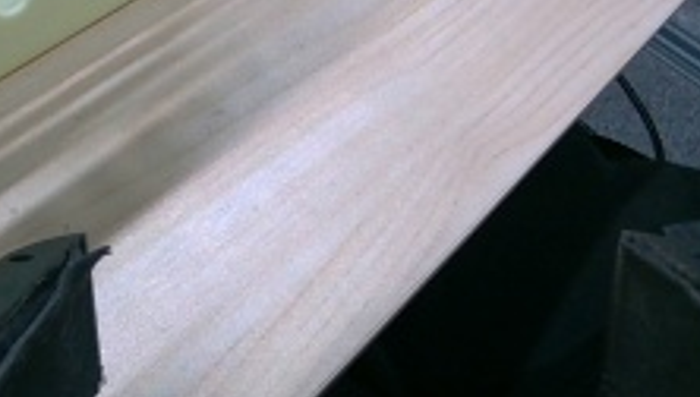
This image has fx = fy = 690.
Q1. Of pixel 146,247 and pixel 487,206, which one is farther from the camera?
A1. Pixel 487,206

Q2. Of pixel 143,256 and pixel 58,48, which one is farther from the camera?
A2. Pixel 58,48

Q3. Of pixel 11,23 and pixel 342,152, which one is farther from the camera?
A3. Pixel 342,152

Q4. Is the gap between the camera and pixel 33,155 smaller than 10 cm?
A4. No

